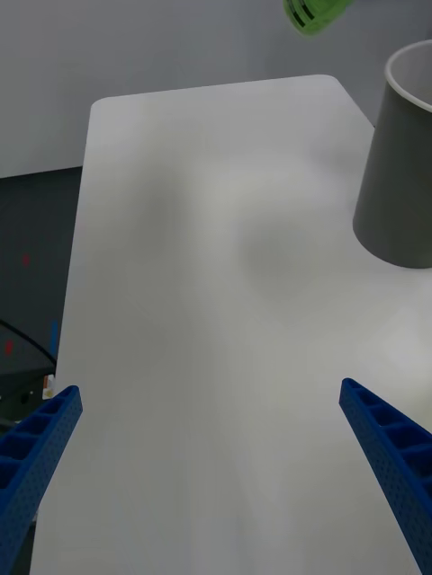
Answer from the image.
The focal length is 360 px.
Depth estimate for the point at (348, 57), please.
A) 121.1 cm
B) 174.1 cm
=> B) 174.1 cm
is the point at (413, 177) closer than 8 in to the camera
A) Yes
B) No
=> B) No
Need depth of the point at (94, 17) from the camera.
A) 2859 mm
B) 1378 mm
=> B) 1378 mm
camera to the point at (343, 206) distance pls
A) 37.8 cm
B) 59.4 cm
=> B) 59.4 cm
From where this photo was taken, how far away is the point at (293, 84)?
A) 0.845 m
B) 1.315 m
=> A) 0.845 m
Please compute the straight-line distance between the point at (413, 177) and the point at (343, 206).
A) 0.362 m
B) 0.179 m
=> B) 0.179 m
